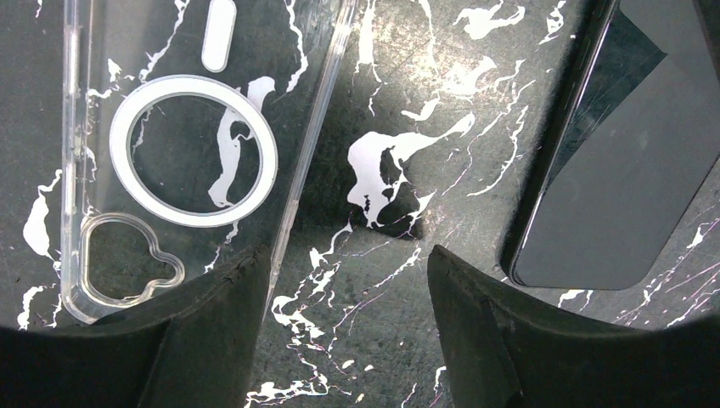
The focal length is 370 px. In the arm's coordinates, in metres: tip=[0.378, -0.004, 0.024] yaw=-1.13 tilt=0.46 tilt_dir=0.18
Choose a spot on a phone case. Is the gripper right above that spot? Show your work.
Phone case: pixel (201, 76)
Going straight down, the gripper lands at: (345, 244)
Offset right in the image ≈ -0.048 m
Offset up in the image ≈ 0.068 m
Image right, in the arm's axes = (cos(yaw), sin(yaw)) = (cos(-1.13), sin(-1.13)) = (0.427, -0.904)
Image up, in the arm's axes = (-sin(yaw), cos(yaw)) = (0.904, 0.427)
Move = offset right × image right + offset up × image up = -0.048 × (0.427, -0.904) + 0.068 × (0.904, 0.427) = (0.041, 0.072) m
Goal = tip + move = (0.378, -0.004) + (0.041, 0.072) = (0.419, 0.068) m
Length of the move = √(0.041² + 0.072²) = 0.083 m
Lined up (within 0.02 m)? 0.083 ≥ 0.02, so no
